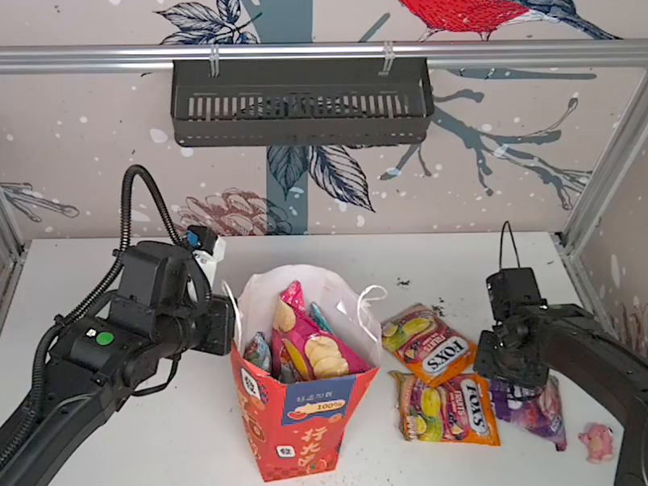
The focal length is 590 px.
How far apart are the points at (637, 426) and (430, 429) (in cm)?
44.8
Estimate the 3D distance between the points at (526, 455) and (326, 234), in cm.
58.1
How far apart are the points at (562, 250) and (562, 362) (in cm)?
70.9
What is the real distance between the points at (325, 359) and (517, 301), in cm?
26.3
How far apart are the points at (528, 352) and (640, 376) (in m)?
0.15
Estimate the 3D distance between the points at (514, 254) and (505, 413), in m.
0.24
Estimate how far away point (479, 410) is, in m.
0.95
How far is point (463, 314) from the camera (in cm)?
111.4
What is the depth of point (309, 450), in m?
0.83
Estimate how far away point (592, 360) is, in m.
0.59
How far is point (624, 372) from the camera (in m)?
0.56
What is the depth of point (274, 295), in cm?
86.9
